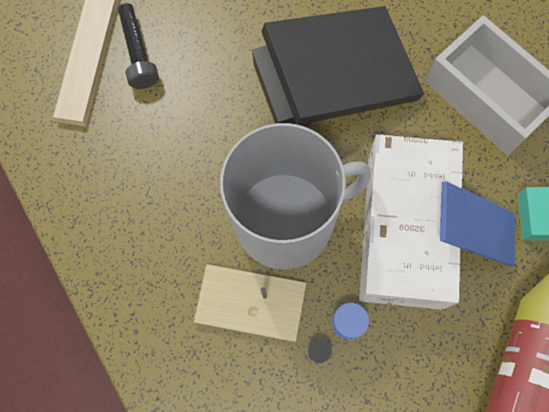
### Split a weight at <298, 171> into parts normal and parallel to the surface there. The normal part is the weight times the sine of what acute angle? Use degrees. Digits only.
1

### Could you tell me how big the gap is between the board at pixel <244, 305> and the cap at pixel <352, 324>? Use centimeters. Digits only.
2.8

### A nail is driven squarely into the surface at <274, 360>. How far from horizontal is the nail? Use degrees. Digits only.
90

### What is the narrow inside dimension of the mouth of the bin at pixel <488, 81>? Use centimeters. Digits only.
5.2

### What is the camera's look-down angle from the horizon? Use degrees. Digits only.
75

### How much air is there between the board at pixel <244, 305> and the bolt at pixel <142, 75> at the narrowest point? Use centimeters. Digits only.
18.5

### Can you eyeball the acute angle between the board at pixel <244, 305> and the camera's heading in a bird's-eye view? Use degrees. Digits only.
75

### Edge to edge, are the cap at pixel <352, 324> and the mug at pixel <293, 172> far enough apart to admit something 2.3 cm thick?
yes

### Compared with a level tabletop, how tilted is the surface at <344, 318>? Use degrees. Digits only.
0

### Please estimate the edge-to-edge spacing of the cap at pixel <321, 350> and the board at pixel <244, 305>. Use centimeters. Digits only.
1.1

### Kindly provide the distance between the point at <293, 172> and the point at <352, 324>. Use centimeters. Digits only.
14.5

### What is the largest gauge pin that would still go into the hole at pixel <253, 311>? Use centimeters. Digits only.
0.9

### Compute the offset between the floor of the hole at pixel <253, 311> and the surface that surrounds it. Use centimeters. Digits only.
0.4

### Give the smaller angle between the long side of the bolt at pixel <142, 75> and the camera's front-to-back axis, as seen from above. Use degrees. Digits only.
11

